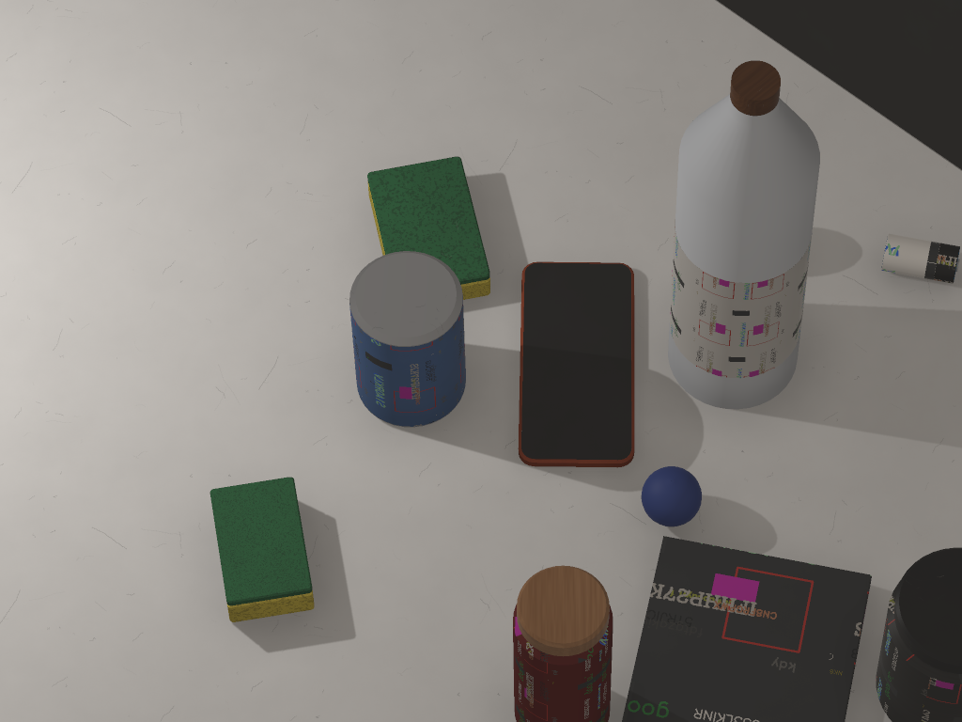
the sponge located at (431, 218) z distance from camera (m):
2.40
depth of the can located at (409, 338) (m):
2.25
camera depth of the battery located at (921, 258) (m):
2.38
the ball located at (671, 496) depth (from camera) (m):
2.27
3D distance between the battery located at (921, 258) and point (682, 578) (m):
0.29
